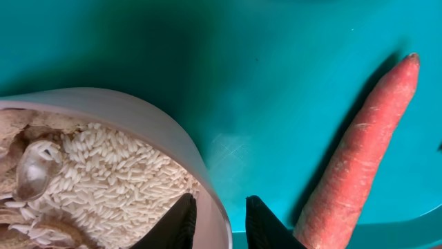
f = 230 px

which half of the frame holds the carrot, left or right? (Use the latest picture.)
Right.

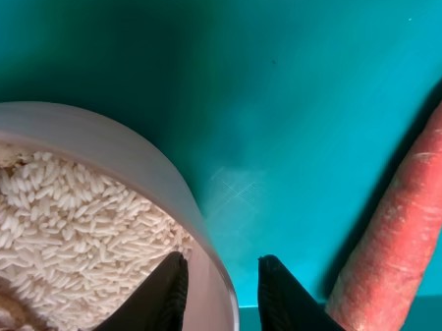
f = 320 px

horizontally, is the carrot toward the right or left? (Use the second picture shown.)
Right.

